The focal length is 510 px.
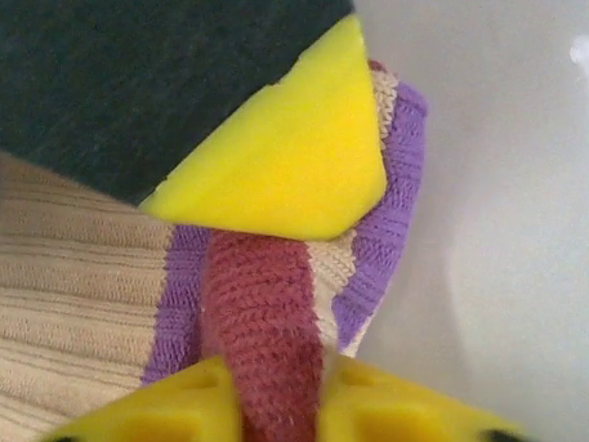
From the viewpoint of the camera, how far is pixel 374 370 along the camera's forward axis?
85mm

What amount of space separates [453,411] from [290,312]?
2.7 centimetres

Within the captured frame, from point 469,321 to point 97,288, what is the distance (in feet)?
0.262

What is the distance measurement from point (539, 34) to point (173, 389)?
0.101 m

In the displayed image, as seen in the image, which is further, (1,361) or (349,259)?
(1,361)

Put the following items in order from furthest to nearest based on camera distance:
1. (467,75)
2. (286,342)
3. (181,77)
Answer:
(467,75) → (286,342) → (181,77)

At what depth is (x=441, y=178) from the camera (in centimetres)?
10.7

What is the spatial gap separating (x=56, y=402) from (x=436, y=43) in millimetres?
117

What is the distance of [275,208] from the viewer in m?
0.073

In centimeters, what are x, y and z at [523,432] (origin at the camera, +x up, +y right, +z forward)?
(-3.8, 4.1, 9.4)

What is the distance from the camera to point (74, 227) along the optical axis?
0.120 metres

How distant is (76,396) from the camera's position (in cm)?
11.0

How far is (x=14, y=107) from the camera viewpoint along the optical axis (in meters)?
0.052

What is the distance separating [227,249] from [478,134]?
59mm

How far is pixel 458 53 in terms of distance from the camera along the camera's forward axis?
4.41 inches

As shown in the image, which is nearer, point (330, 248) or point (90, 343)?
point (330, 248)

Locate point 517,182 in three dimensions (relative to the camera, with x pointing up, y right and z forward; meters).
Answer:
(0.008, 0.045, 0.103)

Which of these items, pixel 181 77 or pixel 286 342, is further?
pixel 286 342

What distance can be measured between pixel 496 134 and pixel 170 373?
0.274ft

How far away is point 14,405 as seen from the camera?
0.372 ft

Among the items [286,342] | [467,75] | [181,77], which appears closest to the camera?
[181,77]

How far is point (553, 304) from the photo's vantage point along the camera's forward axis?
9.7 cm

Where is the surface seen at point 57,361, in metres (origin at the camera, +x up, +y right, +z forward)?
(-0.031, -0.053, 0.112)
